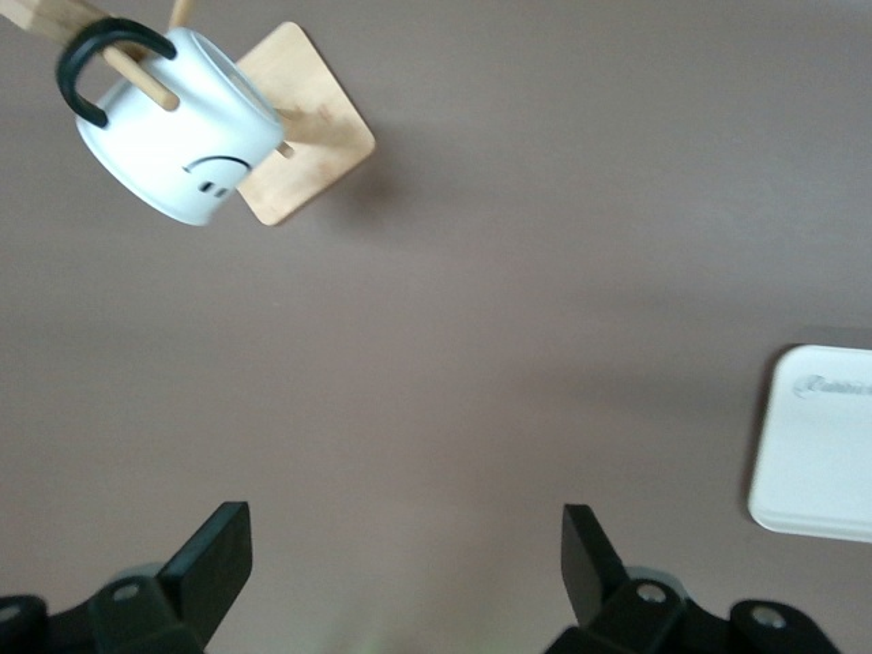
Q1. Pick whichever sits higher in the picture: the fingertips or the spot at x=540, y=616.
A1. The fingertips are higher in the picture.

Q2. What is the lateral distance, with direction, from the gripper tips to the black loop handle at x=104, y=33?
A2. Close to 6.5 inches left.

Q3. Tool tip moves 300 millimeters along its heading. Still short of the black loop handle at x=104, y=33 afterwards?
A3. No

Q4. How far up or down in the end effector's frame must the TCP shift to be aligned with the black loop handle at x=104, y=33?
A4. Shift 8.2 inches up.

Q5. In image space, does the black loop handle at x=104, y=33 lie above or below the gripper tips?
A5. The black loop handle at x=104, y=33 appears above the gripper tips in the image.

